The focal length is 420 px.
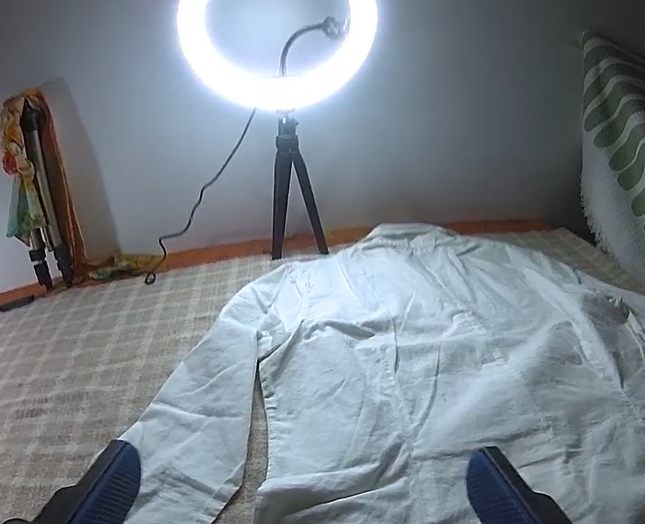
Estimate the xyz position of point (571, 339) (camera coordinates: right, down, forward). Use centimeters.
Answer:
(27.2, 7.4, 39.1)

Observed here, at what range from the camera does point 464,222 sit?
74.4 centimetres

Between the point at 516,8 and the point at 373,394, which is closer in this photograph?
the point at 373,394

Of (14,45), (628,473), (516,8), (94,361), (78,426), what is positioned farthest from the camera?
(516,8)

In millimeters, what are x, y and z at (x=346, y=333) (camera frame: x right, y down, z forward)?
(24, 73, 420)

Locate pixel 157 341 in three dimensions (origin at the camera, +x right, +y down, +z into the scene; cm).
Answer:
(-18.7, 8.6, 43.9)

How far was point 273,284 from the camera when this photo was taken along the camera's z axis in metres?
0.525

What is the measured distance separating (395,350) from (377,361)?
25 millimetres

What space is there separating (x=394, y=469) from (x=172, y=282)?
1.378ft

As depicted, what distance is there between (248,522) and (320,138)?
55.6 centimetres

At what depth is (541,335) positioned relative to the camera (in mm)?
400

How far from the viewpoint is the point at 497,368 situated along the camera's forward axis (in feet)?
1.175

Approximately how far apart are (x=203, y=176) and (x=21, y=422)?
17.65 inches

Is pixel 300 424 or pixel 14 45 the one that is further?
pixel 14 45

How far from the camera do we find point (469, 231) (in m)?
0.696

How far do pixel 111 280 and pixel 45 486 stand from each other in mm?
391

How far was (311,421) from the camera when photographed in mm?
318

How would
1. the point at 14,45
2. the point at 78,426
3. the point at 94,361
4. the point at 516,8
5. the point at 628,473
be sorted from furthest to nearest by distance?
the point at 516,8 > the point at 14,45 > the point at 94,361 > the point at 78,426 > the point at 628,473

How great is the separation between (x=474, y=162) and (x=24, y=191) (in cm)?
74.7

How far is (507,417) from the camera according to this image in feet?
0.975

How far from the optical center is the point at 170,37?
0.534 m

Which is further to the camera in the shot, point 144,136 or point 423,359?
point 144,136

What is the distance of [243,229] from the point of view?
2.248 feet
